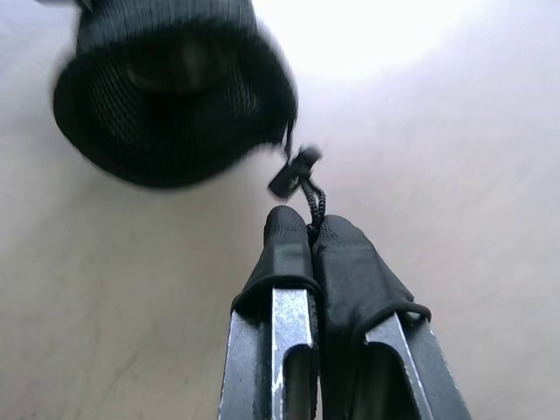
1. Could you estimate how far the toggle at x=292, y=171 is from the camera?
About 0.114 m
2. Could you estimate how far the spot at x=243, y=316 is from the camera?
About 0.061 m
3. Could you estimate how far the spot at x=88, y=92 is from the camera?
About 0.108 m
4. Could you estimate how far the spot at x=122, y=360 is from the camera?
About 0.108 m
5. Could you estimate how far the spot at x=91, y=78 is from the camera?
About 0.105 m
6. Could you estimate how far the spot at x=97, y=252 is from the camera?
About 0.128 m
